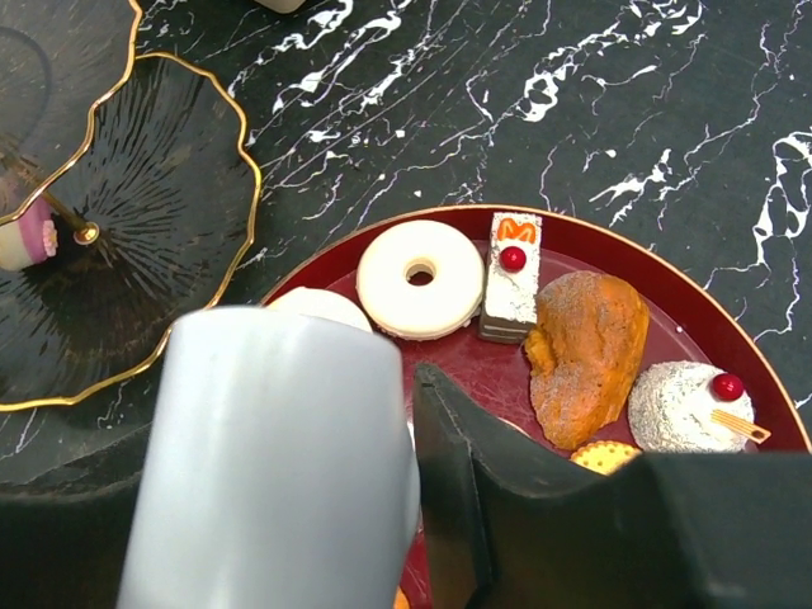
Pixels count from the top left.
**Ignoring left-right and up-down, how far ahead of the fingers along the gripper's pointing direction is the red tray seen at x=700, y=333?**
roughly 9.2 cm

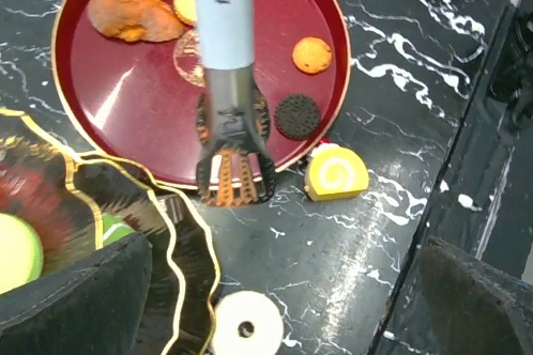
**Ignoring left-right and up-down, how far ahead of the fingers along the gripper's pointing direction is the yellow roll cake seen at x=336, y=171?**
roughly 22.1 cm

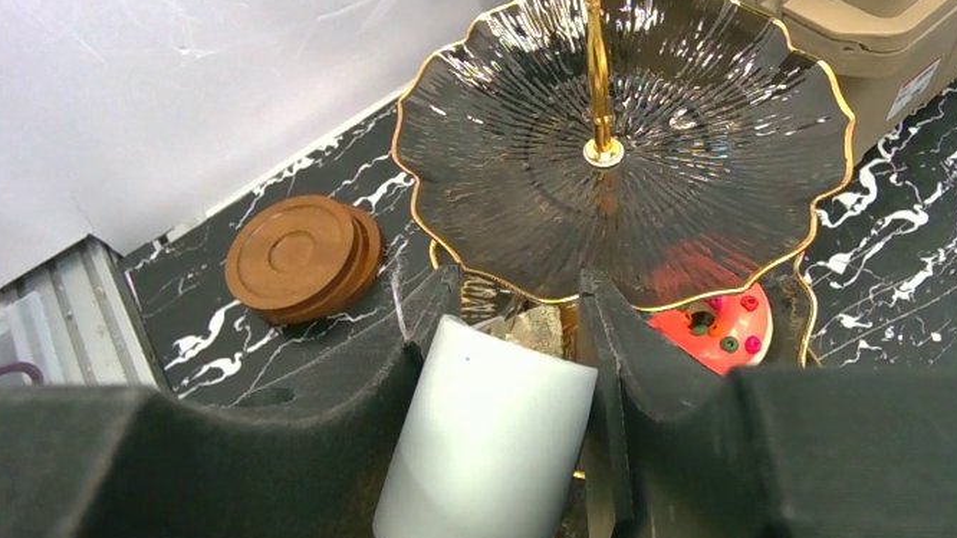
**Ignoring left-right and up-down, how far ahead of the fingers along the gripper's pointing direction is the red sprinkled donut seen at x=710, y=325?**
roughly 6.6 cm

